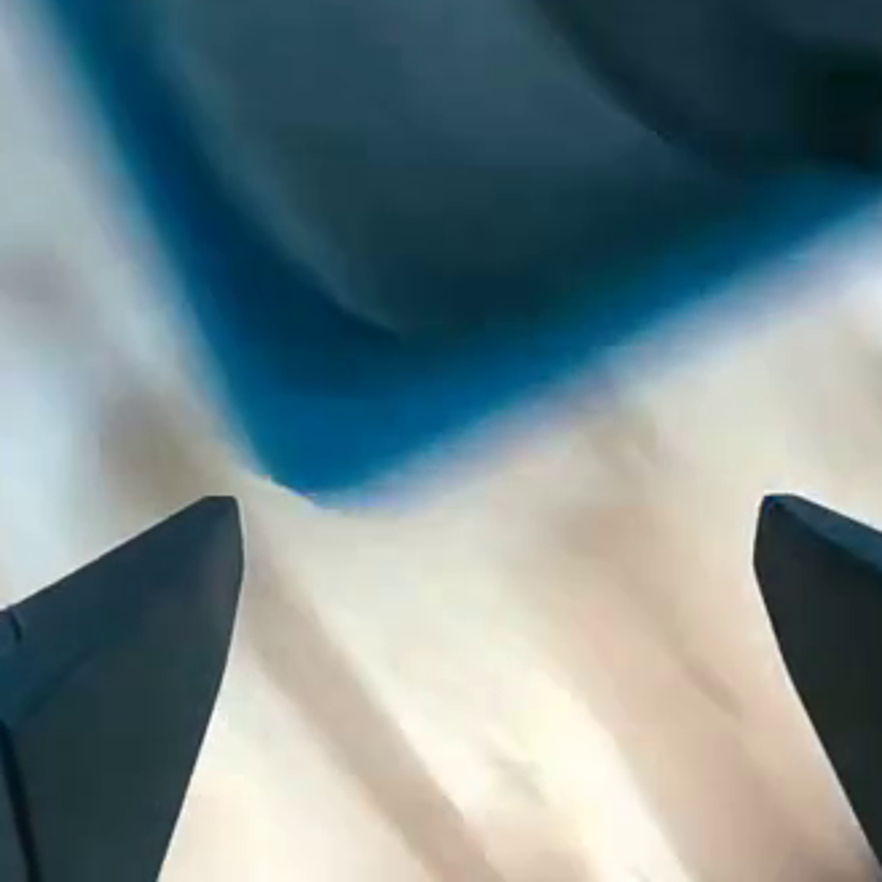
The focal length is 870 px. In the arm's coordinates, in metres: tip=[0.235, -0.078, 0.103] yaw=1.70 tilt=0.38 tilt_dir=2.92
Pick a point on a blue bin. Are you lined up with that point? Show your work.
Blue bin: pixel (344, 398)
Spot straight below the gripper: (420, 473)
Error right in the picture ≈ -0.020 m
Error up in the picture ≈ 0.020 m
Picture right, in the arm's axes = (cos(yaw), sin(yaw)) = (cos(1.70), sin(1.70)) = (-0.129, 0.992)
Picture up, in the arm's axes = (-sin(yaw), cos(yaw)) = (-0.992, -0.129)
Move = error right × picture right + error up × picture up = -0.020 × (-0.129, 0.992) + 0.020 × (-0.992, -0.129) = (-0.017, -0.022) m
Target = tip + move = (0.235, -0.078) + (-0.017, -0.022) = (0.218, -0.100) m
Length of the move = √((-0.017)² + (-0.022)²) = 0.028 m
Lined up (within 0.02 m)? 0.028 ≥ 0.02, so no
